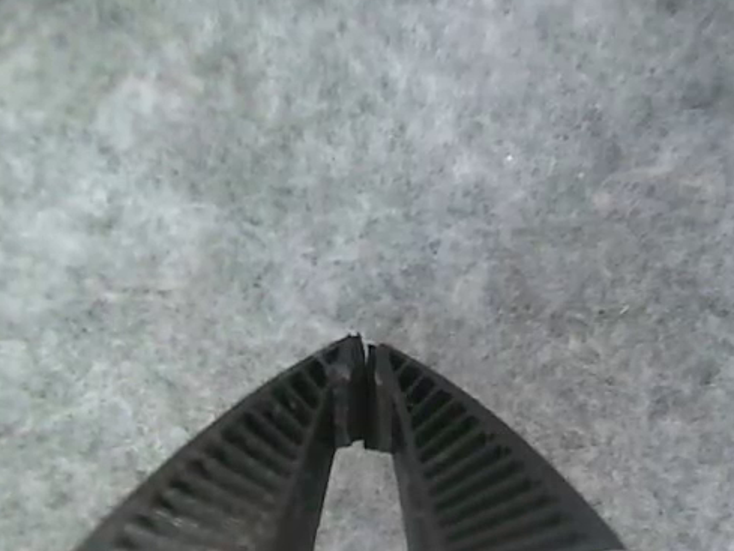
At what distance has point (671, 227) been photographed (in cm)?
13.5

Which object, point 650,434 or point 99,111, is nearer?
point 99,111

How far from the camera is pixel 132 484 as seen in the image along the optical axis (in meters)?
0.136

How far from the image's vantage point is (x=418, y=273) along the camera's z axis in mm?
132

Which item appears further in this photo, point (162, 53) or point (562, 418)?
point (562, 418)

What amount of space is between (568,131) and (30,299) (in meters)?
0.104

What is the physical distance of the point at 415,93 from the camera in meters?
0.126

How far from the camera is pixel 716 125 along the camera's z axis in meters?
0.131

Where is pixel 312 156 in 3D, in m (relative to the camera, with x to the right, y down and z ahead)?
(-0.010, -0.022, 0.126)

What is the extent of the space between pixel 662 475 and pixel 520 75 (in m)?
0.092

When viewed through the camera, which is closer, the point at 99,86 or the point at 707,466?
the point at 99,86

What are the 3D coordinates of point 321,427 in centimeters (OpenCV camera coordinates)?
(-0.7, 2.4, 10.8)

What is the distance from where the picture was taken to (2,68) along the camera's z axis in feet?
0.386

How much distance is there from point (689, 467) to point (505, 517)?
8.0 centimetres

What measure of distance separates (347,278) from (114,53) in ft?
0.186

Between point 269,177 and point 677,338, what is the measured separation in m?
0.090

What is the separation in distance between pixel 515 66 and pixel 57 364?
0.101 meters

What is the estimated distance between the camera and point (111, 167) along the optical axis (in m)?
0.123

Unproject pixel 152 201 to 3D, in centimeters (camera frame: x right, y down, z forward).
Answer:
(-3.8, -1.3, 12.4)

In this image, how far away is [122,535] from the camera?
0.086 metres

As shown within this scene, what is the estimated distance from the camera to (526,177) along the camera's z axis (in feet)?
0.429
